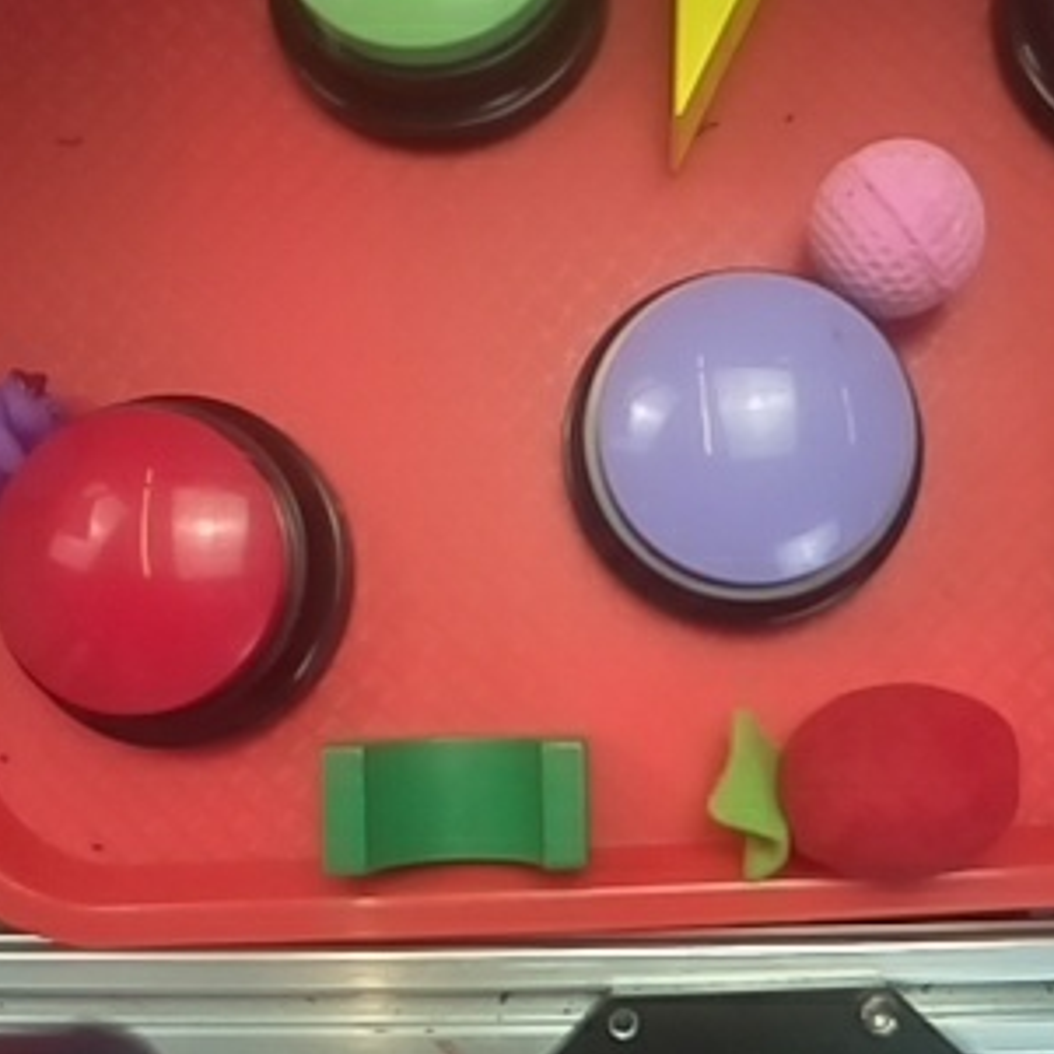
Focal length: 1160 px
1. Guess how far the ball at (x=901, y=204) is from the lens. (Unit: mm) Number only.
262
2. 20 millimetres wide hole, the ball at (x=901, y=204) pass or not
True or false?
False
